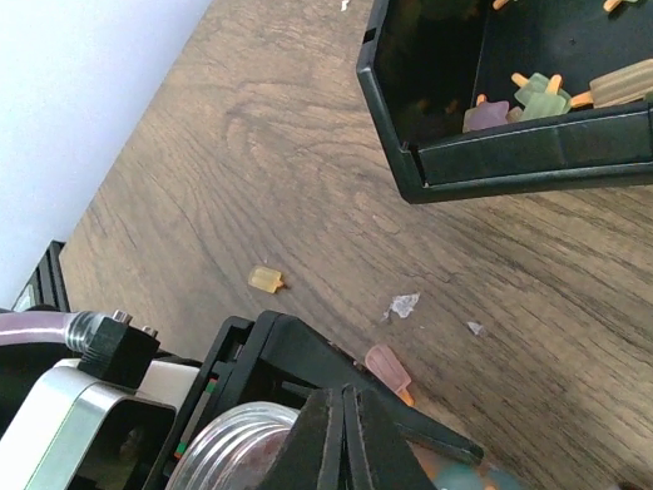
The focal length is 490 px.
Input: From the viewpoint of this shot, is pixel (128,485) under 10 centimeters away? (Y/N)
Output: N
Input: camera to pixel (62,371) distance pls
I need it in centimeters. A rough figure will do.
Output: 13 centimeters
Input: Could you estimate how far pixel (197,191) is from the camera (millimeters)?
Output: 444 millimeters
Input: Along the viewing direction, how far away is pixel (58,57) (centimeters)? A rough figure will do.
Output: 59 centimeters
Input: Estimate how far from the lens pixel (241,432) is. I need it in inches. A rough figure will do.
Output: 5 inches
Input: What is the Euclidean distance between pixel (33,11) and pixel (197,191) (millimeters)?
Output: 332 millimeters
